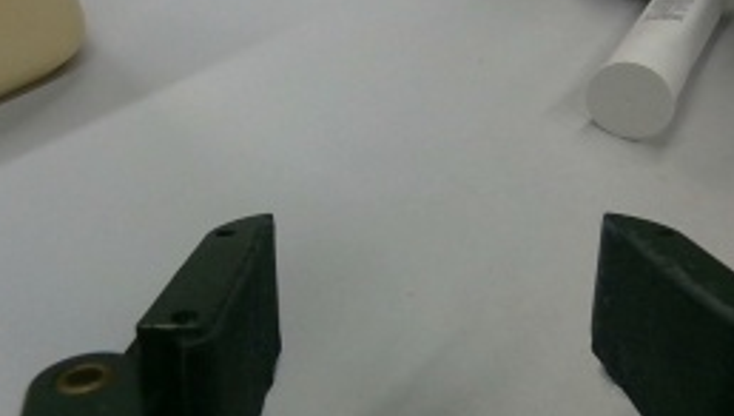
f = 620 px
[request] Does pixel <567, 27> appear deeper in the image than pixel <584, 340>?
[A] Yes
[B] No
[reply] [A]
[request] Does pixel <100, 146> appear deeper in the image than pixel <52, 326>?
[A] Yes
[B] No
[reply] [A]
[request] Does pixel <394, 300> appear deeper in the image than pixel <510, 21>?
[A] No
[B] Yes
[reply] [A]
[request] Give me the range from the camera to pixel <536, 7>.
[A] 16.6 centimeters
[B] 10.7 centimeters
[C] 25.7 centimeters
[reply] [C]
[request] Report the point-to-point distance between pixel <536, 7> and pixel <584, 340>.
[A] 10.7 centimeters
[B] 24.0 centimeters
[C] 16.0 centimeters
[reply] [C]
